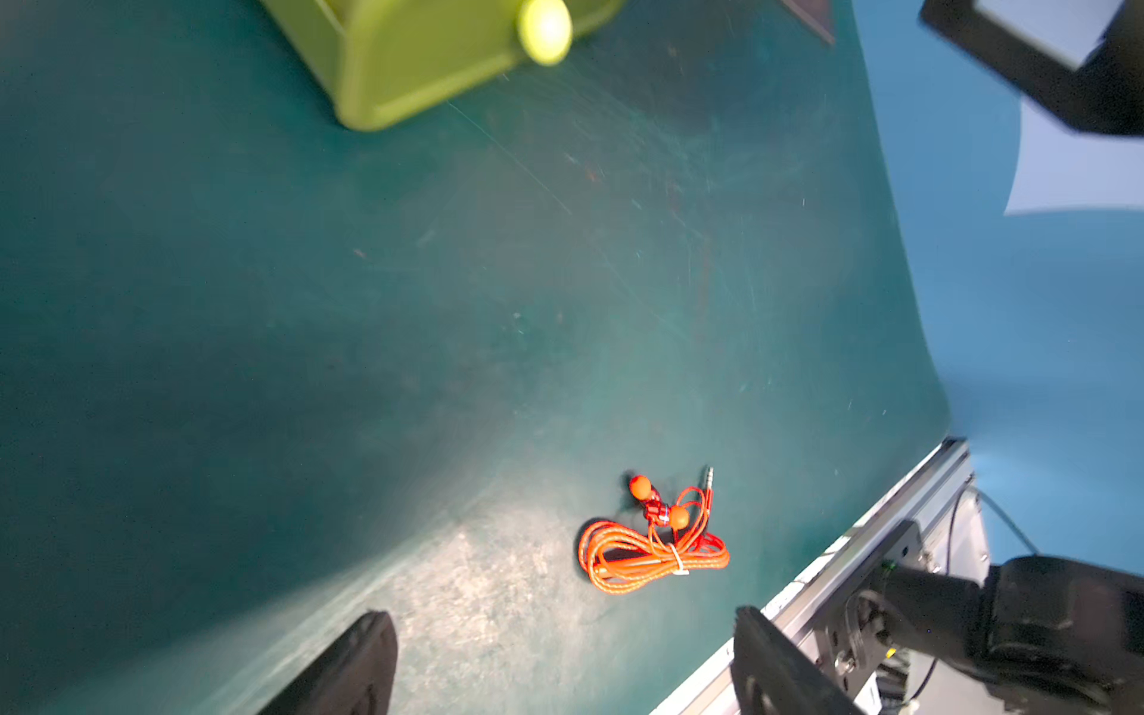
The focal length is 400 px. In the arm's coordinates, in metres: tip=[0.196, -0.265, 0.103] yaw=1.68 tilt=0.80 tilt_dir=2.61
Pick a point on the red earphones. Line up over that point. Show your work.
Red earphones: at (653, 545)
Spot straight below the gripper: (455, 528)
Error right in the image ~ 0.106 m
Error up in the image ~ -0.018 m
Image right, in the arm's axes = (cos(yaw), sin(yaw)) = (cos(1.68), sin(1.68)) = (-0.109, 0.994)
Image up, in the arm's axes = (-sin(yaw), cos(yaw)) = (-0.994, -0.109)
Move = error right * image right + error up * image up = 0.106 * (-0.109, 0.994) + (-0.018) * (-0.994, -0.109) = (0.006, 0.107) m
Target = tip + move = (0.196, -0.265) + (0.006, 0.107) = (0.202, -0.158) m
Length of the move = sqrt(0.006**2 + 0.107**2) = 0.107 m
Lined up before moving (within 0.02 m)? 0.107 >= 0.02, so no
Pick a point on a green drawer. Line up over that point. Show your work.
Green drawer: at (420, 68)
Spot straight below the gripper: (455, 528)
Error right in the image ~ -0.029 m
Error up in the image ~ 0.166 m
Image right, in the arm's axes = (cos(yaw), sin(yaw)) = (cos(1.68), sin(1.68)) = (-0.109, 0.994)
Image up, in the arm's axes = (-sin(yaw), cos(yaw)) = (-0.994, -0.109)
Move = error right * image right + error up * image up = -0.029 * (-0.109, 0.994) + 0.166 * (-0.994, -0.109) = (-0.162, -0.047) m
Target = tip + move = (0.196, -0.265) + (-0.162, -0.047) = (0.034, -0.312) m
Length of the move = sqrt((-0.162)**2 + (-0.047)**2) = 0.169 m
Lined up before moving (within 0.02 m)? 0.169 >= 0.02, so no
